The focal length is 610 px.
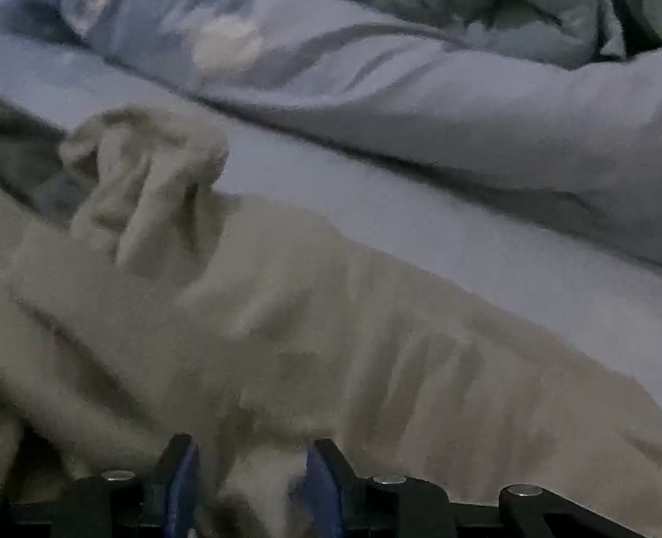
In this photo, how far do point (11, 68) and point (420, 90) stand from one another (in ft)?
1.538

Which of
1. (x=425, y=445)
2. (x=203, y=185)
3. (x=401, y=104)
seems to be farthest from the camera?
(x=401, y=104)

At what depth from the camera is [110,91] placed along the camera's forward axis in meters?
0.639

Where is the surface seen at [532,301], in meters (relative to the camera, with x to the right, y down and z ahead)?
(0.167, 0.025, 0.494)

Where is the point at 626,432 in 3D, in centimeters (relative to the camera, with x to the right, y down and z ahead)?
(15.0, 7.8, 27.8)

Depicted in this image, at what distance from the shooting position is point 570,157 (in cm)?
58.6

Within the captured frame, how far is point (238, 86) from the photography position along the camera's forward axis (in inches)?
25.34

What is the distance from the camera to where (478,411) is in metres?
0.270

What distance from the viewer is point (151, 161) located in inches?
14.08

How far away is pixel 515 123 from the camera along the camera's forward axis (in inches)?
22.78

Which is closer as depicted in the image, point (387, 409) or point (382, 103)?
point (387, 409)

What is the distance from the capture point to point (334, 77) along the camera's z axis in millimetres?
618

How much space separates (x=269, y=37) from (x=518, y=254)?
1.109 ft

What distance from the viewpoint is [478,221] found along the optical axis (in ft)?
2.010

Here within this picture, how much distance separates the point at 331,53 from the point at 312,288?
0.420 metres

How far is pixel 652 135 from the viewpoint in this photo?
22.31 inches

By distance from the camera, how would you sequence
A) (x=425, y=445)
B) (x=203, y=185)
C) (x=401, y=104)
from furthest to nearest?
(x=401, y=104)
(x=203, y=185)
(x=425, y=445)

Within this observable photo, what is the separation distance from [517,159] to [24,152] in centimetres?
45.4

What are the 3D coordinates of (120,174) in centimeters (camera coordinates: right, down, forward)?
(-12.1, -5.6, 34.3)

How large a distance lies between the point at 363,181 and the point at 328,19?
7.46 inches

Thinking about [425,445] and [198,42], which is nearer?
[425,445]

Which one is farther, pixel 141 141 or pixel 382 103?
pixel 382 103

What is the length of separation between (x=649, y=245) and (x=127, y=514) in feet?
2.302
